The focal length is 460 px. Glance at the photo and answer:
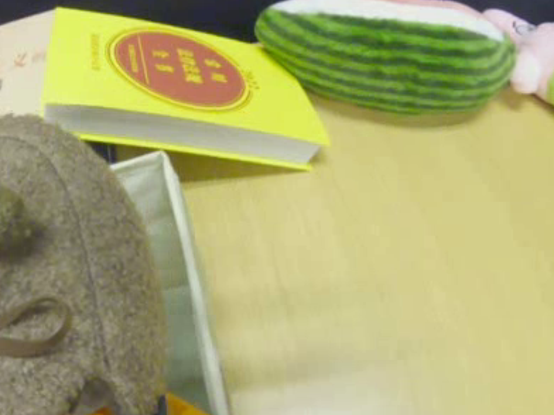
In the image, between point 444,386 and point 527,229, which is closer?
point 444,386

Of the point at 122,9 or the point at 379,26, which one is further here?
the point at 122,9

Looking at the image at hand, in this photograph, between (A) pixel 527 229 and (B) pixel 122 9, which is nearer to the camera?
(A) pixel 527 229

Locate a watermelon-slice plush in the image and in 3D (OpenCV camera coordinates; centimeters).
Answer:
(383, 52), at (11.3, -16.8, 41.3)

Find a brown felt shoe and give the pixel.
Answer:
(48,270)

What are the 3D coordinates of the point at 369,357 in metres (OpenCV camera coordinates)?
(0.079, 0.130, 0.335)

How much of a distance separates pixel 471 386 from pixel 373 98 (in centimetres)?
33.1

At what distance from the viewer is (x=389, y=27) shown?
0.398 meters

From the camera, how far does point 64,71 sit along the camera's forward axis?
0.316 metres

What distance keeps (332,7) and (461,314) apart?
1.113 ft

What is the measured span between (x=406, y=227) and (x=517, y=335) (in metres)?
0.160

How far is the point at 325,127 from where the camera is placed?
1.655 ft

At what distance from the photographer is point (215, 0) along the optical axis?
0.576 metres

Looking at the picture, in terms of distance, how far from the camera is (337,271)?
1.270 ft

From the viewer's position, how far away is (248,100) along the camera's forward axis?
1.324ft

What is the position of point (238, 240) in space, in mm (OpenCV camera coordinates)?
(-34, 34, 403)

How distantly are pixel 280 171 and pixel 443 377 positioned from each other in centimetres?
27.3

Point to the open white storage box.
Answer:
(190, 301)

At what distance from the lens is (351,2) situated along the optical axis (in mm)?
409

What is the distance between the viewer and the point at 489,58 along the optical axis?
42.2cm
